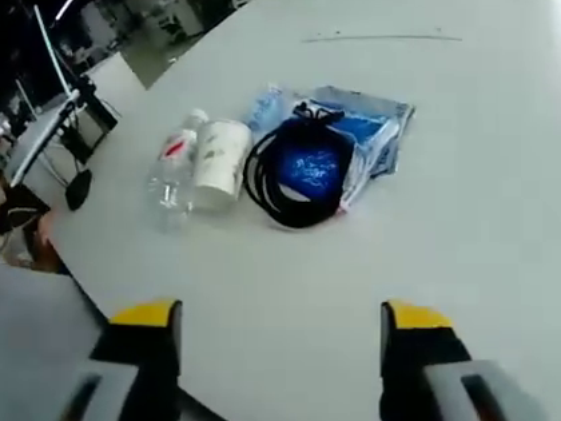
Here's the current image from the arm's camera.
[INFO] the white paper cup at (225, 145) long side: 0.096 m.
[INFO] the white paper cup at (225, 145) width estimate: 0.048 m.
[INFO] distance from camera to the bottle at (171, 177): 0.302 m.
